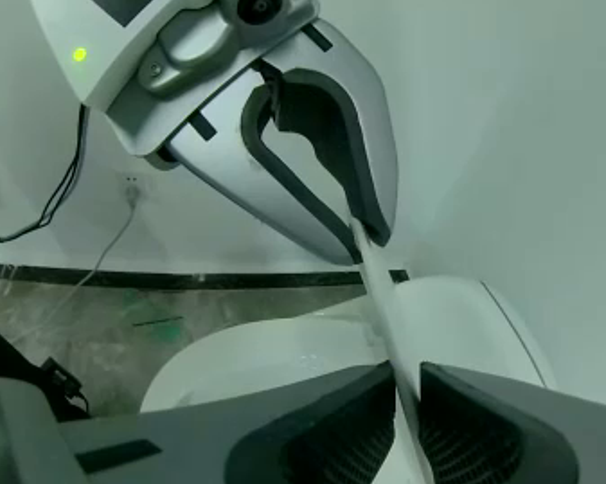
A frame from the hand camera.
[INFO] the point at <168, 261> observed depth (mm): 896
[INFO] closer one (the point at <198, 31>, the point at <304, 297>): point at <198, 31>
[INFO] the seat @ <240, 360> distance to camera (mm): 463
